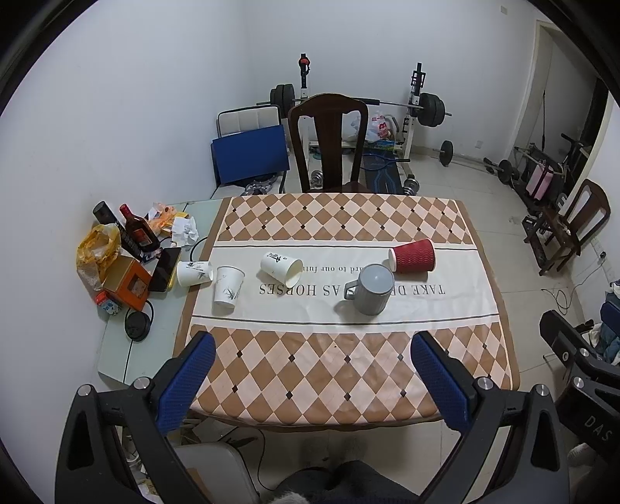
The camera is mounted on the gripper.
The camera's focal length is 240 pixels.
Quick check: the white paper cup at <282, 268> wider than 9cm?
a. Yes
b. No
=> b
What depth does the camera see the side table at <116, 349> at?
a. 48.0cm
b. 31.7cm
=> a
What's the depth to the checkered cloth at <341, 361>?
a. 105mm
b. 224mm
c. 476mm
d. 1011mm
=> c
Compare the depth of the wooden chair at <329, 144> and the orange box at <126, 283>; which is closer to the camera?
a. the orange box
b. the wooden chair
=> a
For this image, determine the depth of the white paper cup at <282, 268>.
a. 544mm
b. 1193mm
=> a
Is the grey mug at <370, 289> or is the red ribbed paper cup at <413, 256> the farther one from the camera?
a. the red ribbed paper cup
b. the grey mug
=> a
